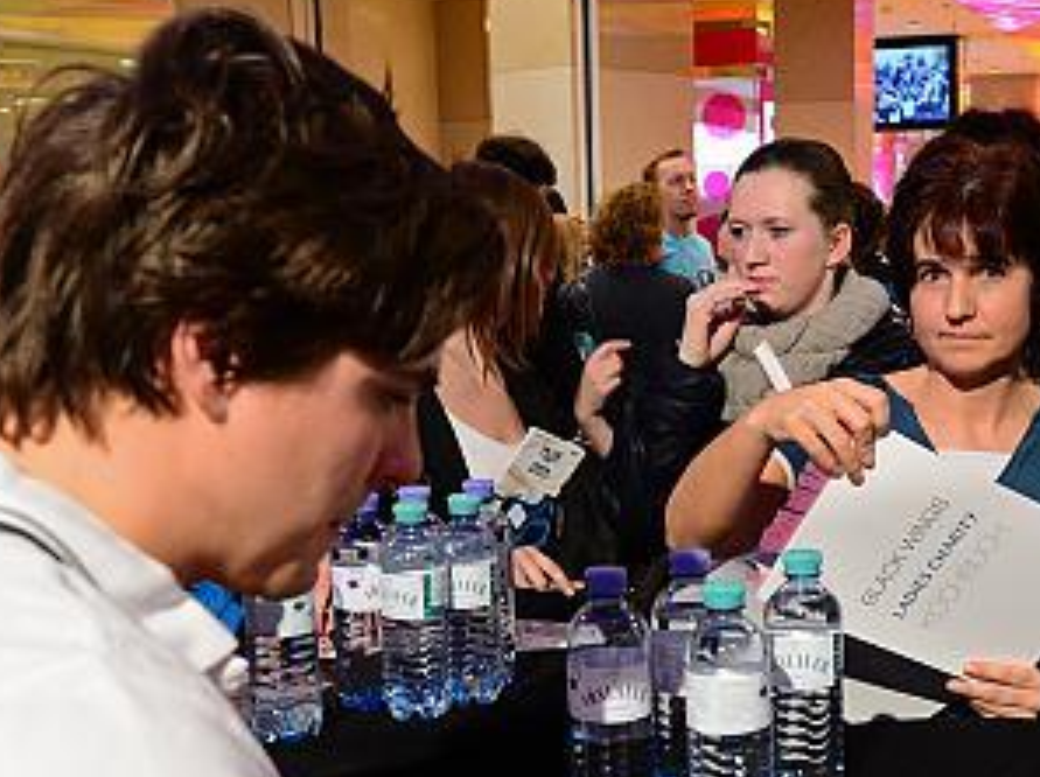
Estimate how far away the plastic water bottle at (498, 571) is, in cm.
276.2
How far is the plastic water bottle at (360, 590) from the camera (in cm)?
238.3
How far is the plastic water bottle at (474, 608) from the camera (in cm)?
238.9
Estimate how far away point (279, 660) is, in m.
2.291
